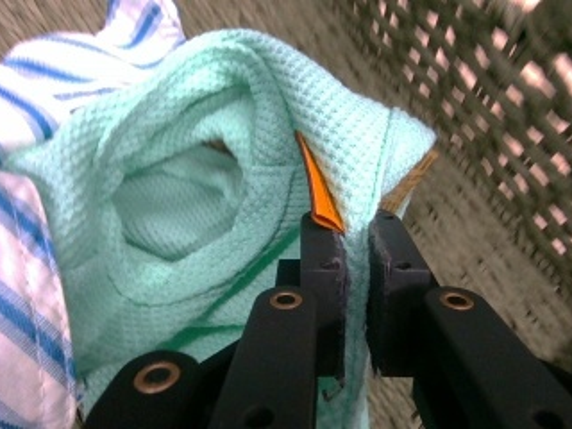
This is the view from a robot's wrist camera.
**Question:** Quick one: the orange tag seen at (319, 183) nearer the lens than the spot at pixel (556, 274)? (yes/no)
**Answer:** yes

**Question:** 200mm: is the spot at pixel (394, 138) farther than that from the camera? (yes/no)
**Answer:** no

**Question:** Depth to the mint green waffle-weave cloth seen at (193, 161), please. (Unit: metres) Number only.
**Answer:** 0.147

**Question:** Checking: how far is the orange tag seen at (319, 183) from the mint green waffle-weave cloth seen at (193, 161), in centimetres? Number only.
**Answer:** 6.4

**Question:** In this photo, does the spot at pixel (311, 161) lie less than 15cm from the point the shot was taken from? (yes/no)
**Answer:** yes

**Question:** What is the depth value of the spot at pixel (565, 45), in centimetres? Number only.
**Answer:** 9.0

